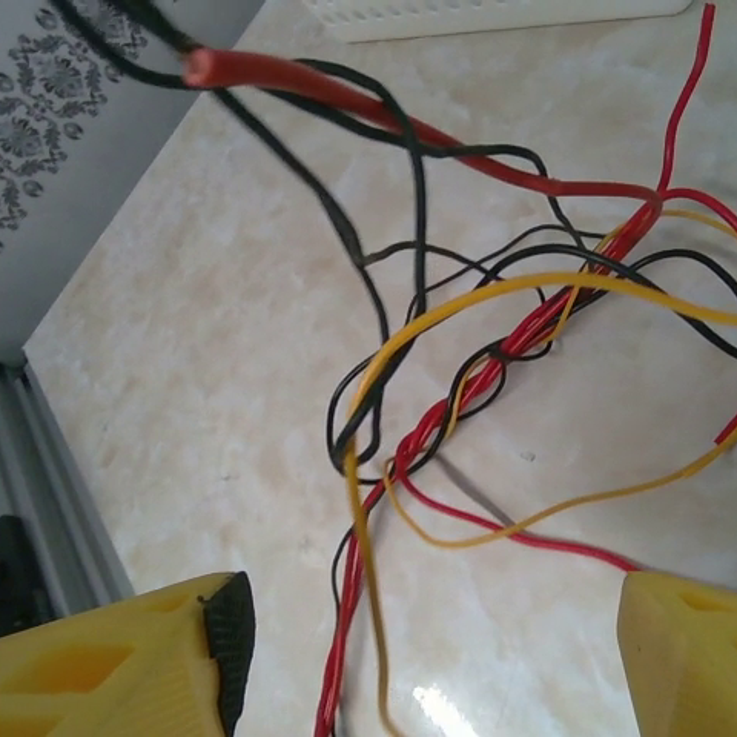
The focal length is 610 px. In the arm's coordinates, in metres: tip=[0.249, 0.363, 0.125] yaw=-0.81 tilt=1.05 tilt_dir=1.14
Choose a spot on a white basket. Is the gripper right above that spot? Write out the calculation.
White basket: at (358, 22)
Spot straight below the gripper: (638, 642)
Error right in the image ~ -0.102 m
Error up in the image ~ 0.343 m
Image right, in the arm's axes = (cos(yaw), sin(yaw)) = (cos(-0.81), sin(-0.81)) = (0.689, -0.724)
Image up, in the arm's axes = (-sin(yaw), cos(yaw)) = (0.724, 0.689)
Move = error right * image right + error up * image up = -0.102 * (0.689, -0.724) + 0.343 * (0.724, 0.689) = (0.178, 0.310) m
Goal = tip + move = (0.249, 0.363) + (0.178, 0.310) = (0.427, 0.673) m
Distance to move = sqrt(0.178**2 + 0.310**2) = 0.357 m
Lined up (within 0.02 m)? 0.357 >= 0.02, so no
